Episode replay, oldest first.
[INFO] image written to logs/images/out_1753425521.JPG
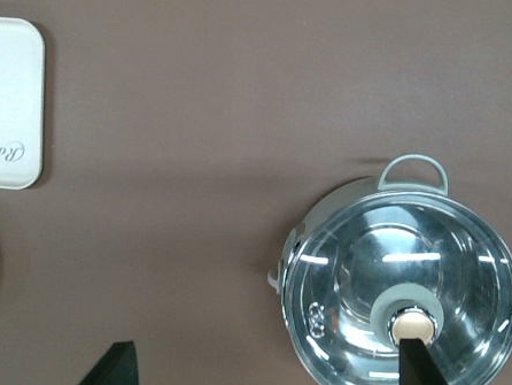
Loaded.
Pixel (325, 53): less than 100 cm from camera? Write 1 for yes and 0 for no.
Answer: 1
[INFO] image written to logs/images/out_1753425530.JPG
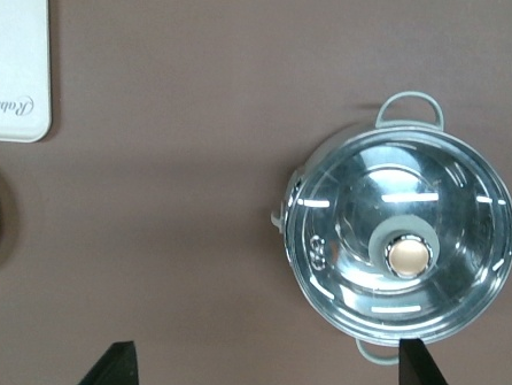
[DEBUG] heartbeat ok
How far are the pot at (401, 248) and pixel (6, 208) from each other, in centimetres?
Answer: 56.3 cm
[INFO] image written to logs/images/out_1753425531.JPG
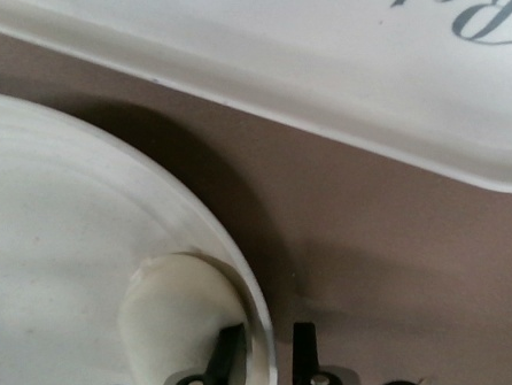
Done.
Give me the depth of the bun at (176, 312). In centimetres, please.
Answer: 15.3 cm
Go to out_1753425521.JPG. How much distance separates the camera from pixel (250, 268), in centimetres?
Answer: 59.9 cm
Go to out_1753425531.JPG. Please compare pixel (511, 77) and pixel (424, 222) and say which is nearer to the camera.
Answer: pixel (511, 77)
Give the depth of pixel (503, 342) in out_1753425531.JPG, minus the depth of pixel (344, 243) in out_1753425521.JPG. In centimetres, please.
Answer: -38.1 cm
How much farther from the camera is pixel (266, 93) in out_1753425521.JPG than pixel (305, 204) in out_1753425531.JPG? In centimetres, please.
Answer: 41.6 cm
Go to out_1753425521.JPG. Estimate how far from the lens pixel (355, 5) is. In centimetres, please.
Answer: 53.9 cm
